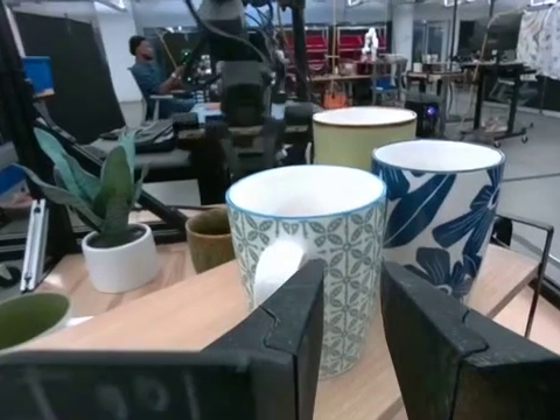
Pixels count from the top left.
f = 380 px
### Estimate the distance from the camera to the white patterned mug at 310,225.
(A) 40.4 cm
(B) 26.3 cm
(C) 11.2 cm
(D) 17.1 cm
D

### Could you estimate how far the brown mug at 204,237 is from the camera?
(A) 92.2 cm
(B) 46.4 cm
B

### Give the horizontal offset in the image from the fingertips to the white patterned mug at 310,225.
left 1.2 cm

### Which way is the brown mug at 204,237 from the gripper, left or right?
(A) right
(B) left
B

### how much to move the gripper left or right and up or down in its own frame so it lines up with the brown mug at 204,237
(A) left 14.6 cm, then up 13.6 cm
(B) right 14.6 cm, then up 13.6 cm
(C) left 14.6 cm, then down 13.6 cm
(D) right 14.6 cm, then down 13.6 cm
C

